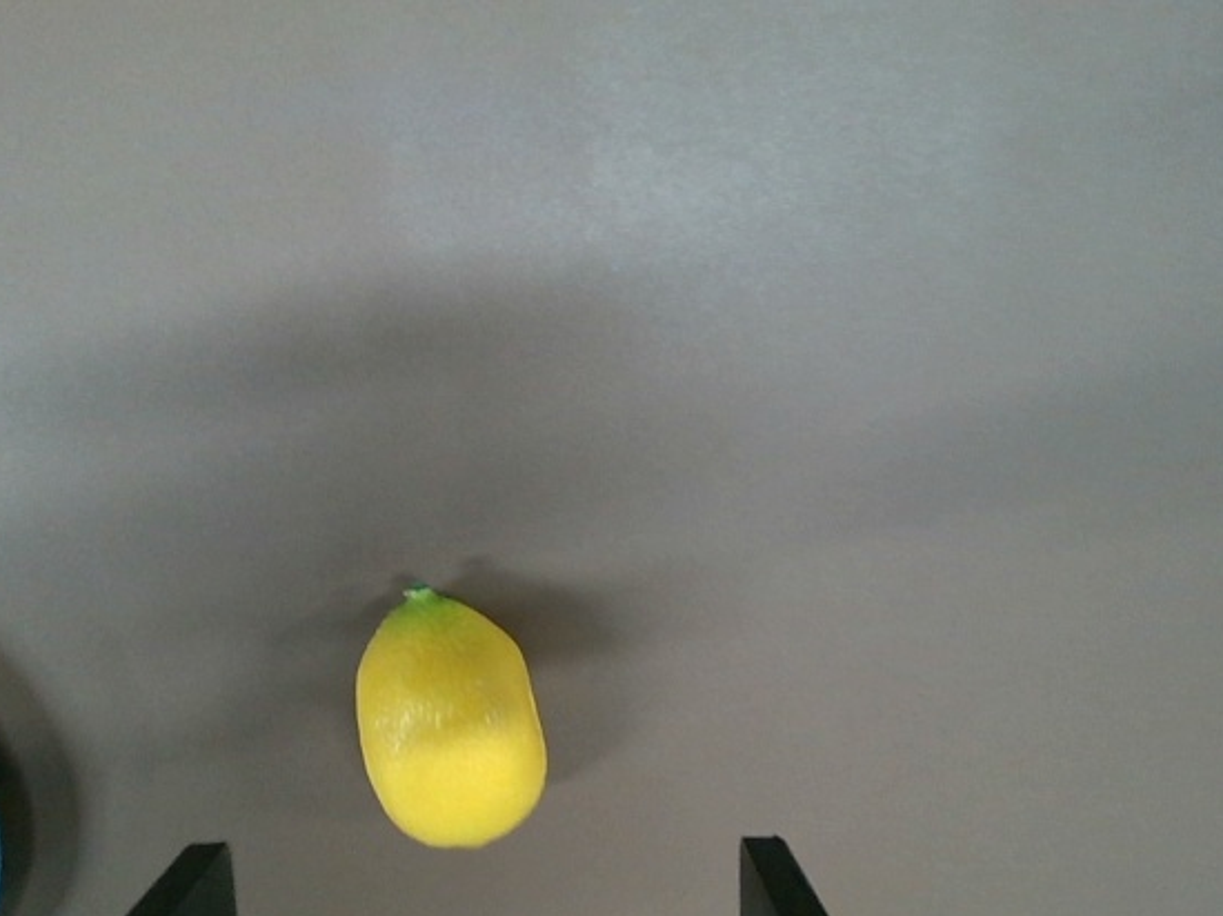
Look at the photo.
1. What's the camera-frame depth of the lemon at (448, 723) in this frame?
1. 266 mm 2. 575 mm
1. 266 mm
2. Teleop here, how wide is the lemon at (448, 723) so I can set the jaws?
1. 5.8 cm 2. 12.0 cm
1. 5.8 cm
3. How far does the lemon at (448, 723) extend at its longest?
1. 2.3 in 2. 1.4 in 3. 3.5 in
3. 3.5 in
